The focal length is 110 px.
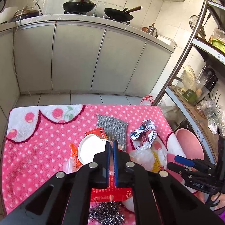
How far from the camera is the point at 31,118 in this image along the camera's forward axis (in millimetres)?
217

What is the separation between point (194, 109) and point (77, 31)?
0.979 meters

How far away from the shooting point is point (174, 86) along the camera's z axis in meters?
0.612

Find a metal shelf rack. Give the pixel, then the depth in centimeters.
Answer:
(186, 114), 50.4 centimeters

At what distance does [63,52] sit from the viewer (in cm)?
70.2

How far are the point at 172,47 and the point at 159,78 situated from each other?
0.433 meters

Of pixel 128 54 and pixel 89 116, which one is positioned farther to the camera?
pixel 128 54

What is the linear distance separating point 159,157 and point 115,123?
150 millimetres

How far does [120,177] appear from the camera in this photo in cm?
6.8

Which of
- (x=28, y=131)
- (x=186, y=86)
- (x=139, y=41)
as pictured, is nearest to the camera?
(x=28, y=131)

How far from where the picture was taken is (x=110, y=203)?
14.4 centimetres

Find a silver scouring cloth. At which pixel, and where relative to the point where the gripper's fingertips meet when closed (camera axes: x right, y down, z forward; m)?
(112, 126), offset (0.002, -0.004, 0.151)

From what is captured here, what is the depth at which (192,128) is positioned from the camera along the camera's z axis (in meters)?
0.461

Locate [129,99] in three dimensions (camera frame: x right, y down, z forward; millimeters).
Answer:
(214, -154, 1286)

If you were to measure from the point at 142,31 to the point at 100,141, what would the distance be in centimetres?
99.0

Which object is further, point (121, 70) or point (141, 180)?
point (121, 70)

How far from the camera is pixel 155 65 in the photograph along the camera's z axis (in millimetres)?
1040

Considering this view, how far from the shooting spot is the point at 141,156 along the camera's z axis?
18.3 cm

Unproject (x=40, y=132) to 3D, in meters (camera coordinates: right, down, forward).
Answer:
(-0.173, 0.046, 0.209)
